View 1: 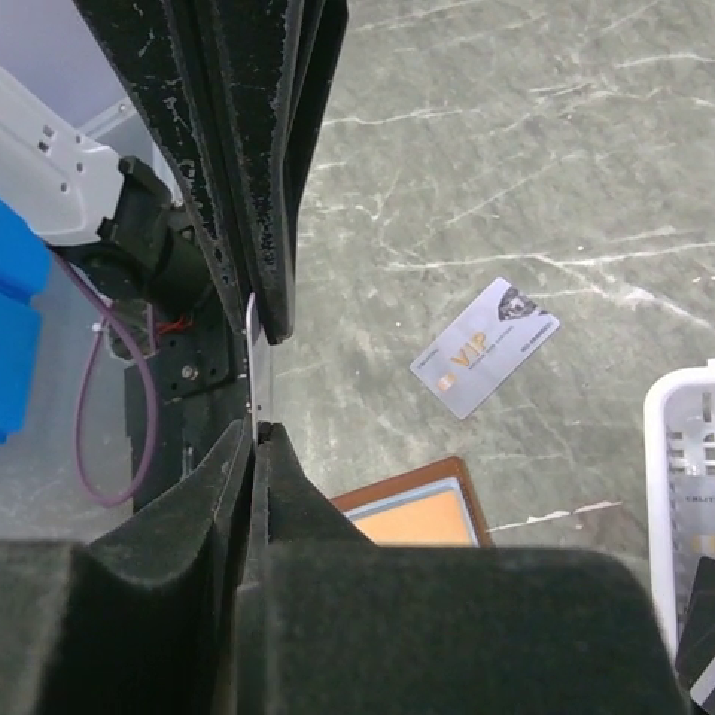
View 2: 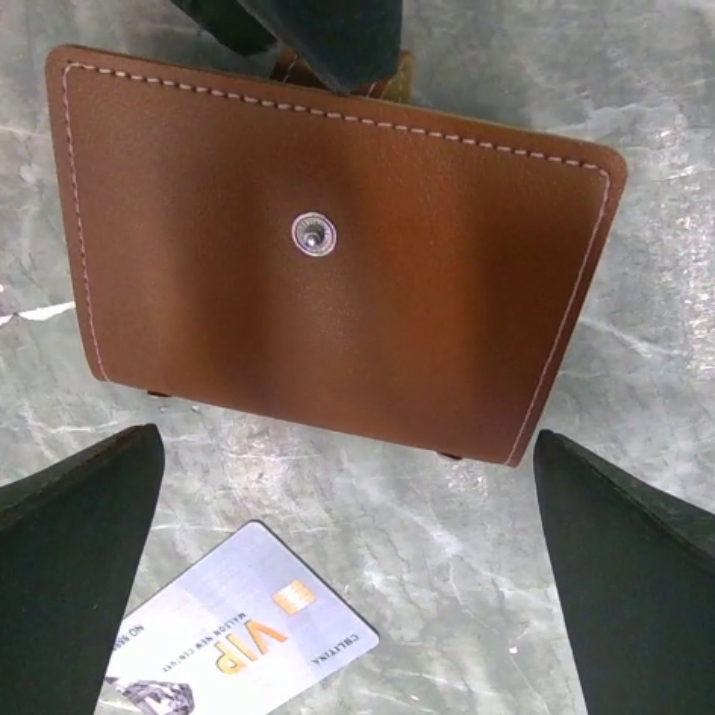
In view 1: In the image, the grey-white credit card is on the right.
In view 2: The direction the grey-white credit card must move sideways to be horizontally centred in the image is right.
